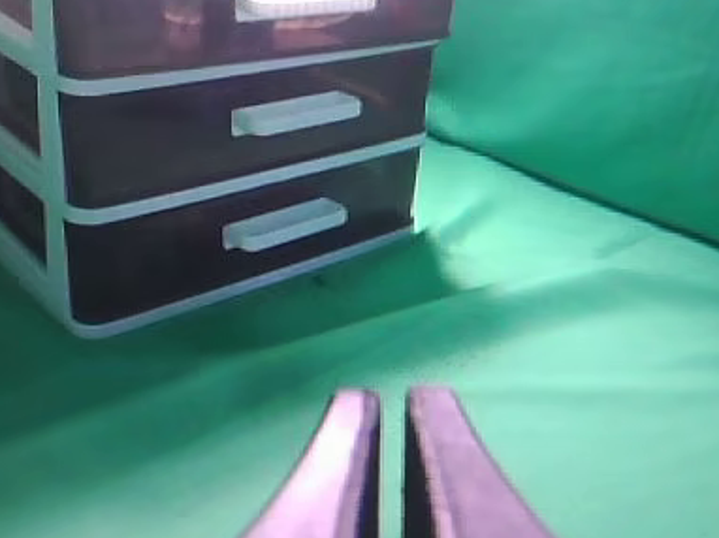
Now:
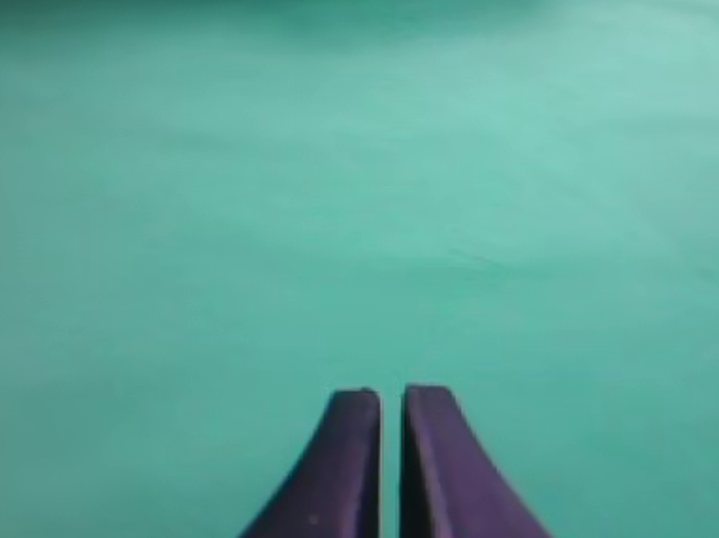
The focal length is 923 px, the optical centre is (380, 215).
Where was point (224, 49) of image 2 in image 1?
out of view
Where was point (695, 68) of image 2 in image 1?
hidden
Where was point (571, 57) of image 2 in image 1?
hidden
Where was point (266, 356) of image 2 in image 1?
out of view
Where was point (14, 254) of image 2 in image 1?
out of view
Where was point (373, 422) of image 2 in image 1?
on the gripper
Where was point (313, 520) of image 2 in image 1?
on the gripper
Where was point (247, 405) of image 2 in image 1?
out of view
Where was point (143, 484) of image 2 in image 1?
out of view
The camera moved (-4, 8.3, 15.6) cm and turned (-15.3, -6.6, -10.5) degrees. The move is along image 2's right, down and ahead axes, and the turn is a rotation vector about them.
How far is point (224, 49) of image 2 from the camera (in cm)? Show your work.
Same point in image 1: out of view, so can't triangulate
Depth by eye ≈ 38.2 cm
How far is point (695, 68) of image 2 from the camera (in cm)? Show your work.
Same point in image 1: hidden, so can't triangulate
Depth by eye ≈ 44.1 cm
